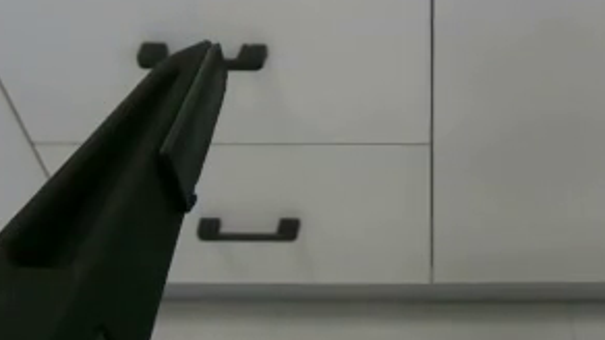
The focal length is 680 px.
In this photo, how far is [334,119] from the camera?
0.613 metres

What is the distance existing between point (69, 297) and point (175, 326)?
0.819 metres

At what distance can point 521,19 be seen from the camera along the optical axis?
0.512 m

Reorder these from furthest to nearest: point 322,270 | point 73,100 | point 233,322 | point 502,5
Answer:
point 233,322 > point 322,270 > point 73,100 > point 502,5

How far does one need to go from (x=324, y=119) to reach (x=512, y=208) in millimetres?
212

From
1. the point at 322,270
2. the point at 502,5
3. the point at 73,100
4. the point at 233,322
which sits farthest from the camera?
the point at 233,322

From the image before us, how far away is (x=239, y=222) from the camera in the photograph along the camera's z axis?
73.2 centimetres

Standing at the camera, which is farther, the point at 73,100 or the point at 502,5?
the point at 73,100

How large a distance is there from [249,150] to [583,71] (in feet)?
1.022

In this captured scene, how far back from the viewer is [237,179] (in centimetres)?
68.6

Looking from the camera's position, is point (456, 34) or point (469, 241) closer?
point (456, 34)

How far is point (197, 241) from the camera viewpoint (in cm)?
75.9

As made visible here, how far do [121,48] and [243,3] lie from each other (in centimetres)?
11.8

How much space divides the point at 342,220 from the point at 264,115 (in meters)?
0.152

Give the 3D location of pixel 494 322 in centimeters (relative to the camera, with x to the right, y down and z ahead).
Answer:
(23.3, 18.6, 82.0)

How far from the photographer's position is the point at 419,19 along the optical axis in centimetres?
52.8

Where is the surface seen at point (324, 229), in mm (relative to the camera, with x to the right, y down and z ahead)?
(25, 60, 719)

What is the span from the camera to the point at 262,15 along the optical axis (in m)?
0.549

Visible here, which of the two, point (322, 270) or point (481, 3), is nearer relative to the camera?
point (481, 3)

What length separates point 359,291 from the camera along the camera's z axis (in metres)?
0.830

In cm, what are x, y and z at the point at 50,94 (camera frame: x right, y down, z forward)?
(-21.7, -6.9, 64.6)

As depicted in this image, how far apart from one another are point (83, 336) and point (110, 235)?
13mm

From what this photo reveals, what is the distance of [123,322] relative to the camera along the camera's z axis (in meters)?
0.097
